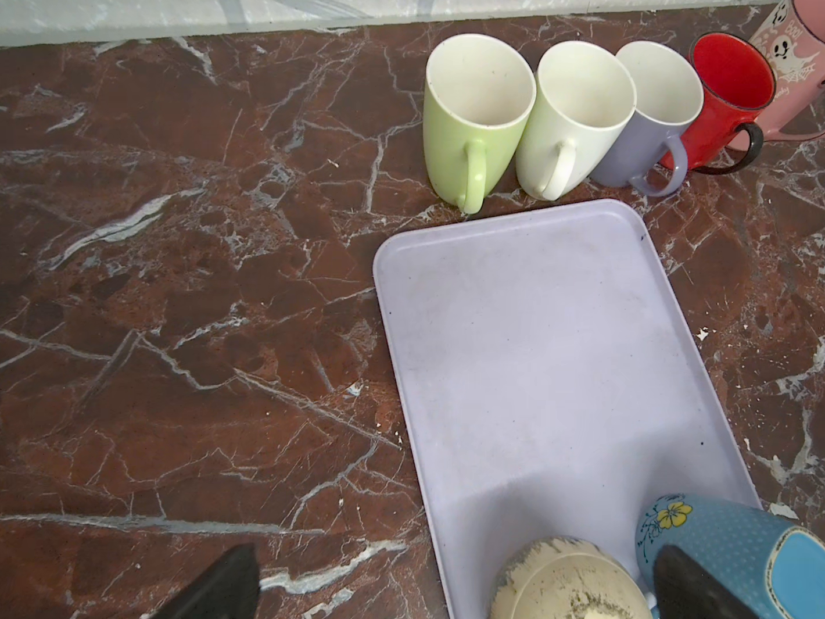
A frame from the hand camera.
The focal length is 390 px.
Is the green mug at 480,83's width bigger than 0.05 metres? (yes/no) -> yes
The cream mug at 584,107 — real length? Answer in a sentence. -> Along its longest axis, the cream mug at 584,107 measures 0.122 metres.
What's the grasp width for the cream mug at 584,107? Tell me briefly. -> The cream mug at 584,107 is roughly 0.069 metres across.
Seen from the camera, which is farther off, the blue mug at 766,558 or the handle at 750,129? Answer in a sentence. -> Between the handle at 750,129 and the blue mug at 766,558, the one that lies farther from the camera is the handle.
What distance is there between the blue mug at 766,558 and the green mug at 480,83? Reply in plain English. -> Straight-line distance, the blue mug at 766,558 to the green mug at 480,83: 0.361 metres.
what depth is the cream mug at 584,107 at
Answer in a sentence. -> Looking through the camera, the cream mug at 584,107 is about 0.351 metres away.
